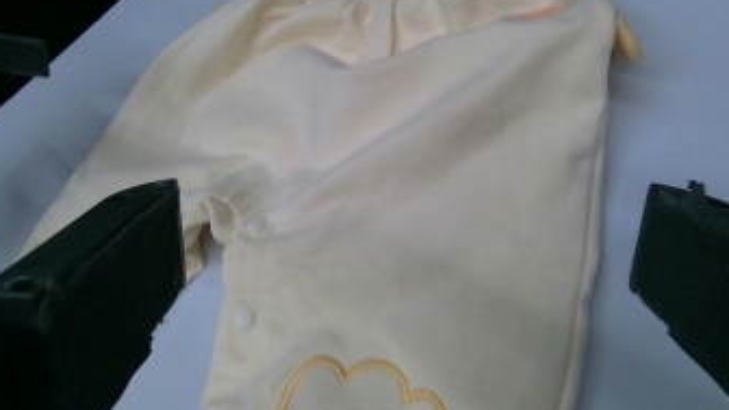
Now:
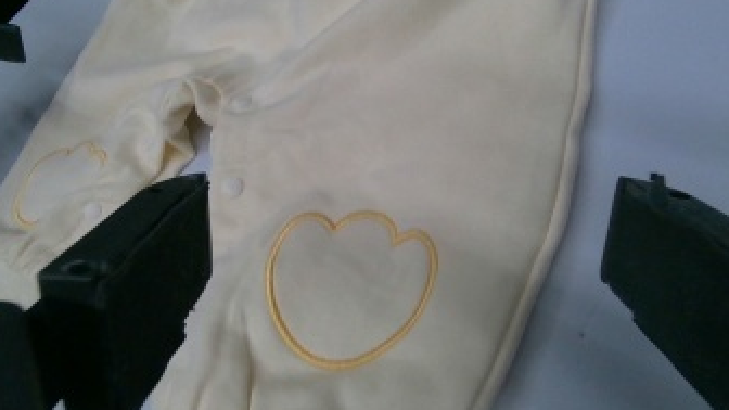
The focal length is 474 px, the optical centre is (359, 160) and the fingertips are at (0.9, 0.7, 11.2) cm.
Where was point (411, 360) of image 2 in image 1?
out of view
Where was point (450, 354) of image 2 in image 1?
out of view
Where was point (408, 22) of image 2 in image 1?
[424, 167]
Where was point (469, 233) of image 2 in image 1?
[480, 399]
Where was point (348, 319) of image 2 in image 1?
out of view
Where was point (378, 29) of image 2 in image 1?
[393, 169]
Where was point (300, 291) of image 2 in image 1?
out of view
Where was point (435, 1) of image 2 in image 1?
[450, 149]
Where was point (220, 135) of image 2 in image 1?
[234, 261]
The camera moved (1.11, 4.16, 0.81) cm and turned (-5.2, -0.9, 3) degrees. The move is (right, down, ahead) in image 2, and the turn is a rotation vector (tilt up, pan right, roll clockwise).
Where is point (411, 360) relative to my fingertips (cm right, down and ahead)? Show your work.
Same point in image 1: out of view, so can't triangulate
Estimated depth ≈ 14.6 cm
Right of the camera = (x - centre x) · depth / focal length = (411 - 359) · 14.6 / 474 = 1.6 cm
Down from the camera = (y - centre y) · depth / focal length = (360 - 160) · 14.6 / 474 = 6.2 cm
From the fingertips = (right, down, depth) - fingertips = (1.6, 6.2, 14.6) - (0.9, 0.7, 11.2) = (0.7, 5.5, 3.4) cm
Between the fingers? no
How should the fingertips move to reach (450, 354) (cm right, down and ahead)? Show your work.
Same point in image 1: out of view, so can't triangulate
Estimated depth ≈ 14.4 cm
Right of the camera = (x - centre x) · depth / focal length = (450 - 359) · 14.4 / 474 = 2.8 cm
Down from the camera = (y - centre y) · depth / focal length = (354 - 160) · 14.4 / 474 = 5.9 cm
From the fingertips = (right, down, depth) - fingertips = (2.8, 5.9, 14.4) - (0.9, 0.7, 11.2) = (1.9, 5.2, 3.2) cm
Between the fingers? no
